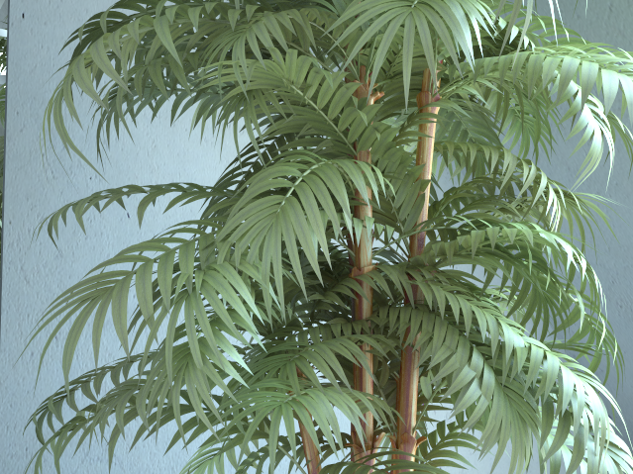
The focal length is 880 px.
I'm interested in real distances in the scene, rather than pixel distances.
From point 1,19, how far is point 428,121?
1292 millimetres

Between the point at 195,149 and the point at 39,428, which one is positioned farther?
the point at 195,149

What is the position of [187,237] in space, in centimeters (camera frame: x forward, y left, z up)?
(227, 33, 0)

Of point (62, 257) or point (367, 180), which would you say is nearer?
point (367, 180)

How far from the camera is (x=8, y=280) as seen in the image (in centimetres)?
207

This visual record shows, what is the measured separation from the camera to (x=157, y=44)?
111 centimetres

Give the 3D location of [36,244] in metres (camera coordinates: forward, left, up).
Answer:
(2.10, 0.66, -0.02)

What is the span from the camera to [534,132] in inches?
60.3

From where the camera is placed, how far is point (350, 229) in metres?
1.05

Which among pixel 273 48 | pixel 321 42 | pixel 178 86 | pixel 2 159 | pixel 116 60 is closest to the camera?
pixel 273 48

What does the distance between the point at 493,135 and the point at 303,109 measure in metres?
0.45

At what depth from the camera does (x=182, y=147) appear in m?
2.27

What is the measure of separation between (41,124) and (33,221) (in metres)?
0.23

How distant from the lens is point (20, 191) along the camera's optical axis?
2.09m

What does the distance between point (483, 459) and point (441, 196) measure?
2.67 ft

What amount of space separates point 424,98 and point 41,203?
3.85ft

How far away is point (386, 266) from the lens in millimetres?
1208

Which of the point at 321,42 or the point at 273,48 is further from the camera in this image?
the point at 321,42

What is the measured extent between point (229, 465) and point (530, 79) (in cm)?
160

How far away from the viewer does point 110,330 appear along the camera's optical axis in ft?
7.11

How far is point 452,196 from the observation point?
4.41 feet

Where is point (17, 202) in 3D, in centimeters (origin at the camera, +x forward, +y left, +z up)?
(208, 70, 8)

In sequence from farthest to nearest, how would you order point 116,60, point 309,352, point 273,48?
point 116,60
point 309,352
point 273,48
